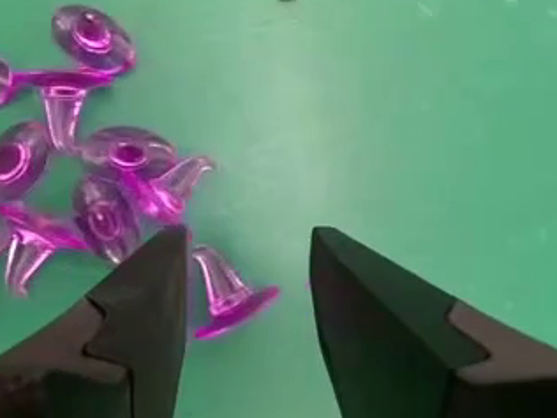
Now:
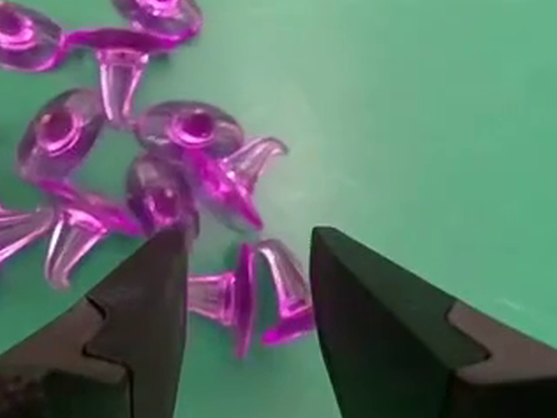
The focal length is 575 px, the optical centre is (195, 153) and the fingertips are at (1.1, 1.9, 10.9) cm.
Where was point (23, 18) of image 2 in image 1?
out of view
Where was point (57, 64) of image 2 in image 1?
[7, 100]
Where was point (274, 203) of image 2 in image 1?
[210, 214]
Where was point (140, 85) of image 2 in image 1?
[81, 115]
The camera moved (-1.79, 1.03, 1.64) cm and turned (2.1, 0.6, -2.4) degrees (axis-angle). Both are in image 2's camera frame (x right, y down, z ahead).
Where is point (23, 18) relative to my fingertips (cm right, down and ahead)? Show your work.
Match in image 1: out of view, so can't triangulate
Depth by eye ≈ 12.4 cm
Right of the camera = (x − centre x) × depth / focal length = (23 − 195) × 12.4 / 575 = -3.7 cm
Down from the camera = (y − centre y) × depth / focal length = (18 − 153) × 12.4 / 575 = -2.9 cm
From the fingertips = (right, down, depth) − fingertips = (-3.7, -2.9, 12.4) − (1.1, 1.9, 10.9) = (-4.8, -4.8, 1.5) cm
If I closed now, would that point be between the fingertips? no
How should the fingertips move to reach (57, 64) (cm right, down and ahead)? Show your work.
Match in image 1: (7, 100)
Lens distortion: small
Without the rotation = (7, 100) rotated by (-2.1, -0.6, 2.4) degrees = (3, 113)
Disparity in x = 3 − 57 = -54 px
Pixels from centre = 3 − 195 = -192 px
Depth = (focal length × move right − pixels from centre × move ahead) / disparity = (575 × (-1.79) − (-192) × 1.64) / (-54) = (-1029.25 − (-314.88)) / (-54) = -714.37 / (-54) = 13.2 cm
Right of the camera = (x − centre x) × depth / focal length = (57 − 195) × 13.2 / 575 = -3.2 cm
Down from the camera = (y − centre y) × depth / focal length = (64 − 153) × 13.2 / 575 = -2.0 cm
From the fingertips = (right, down, depth) − fingertips = (-3.2, -2.0, 13.2) − (1.1, 1.9, 10.9) = (-4.3, -3.9, 2.3) cm
If I closed now, would that point be between the fingertips? no
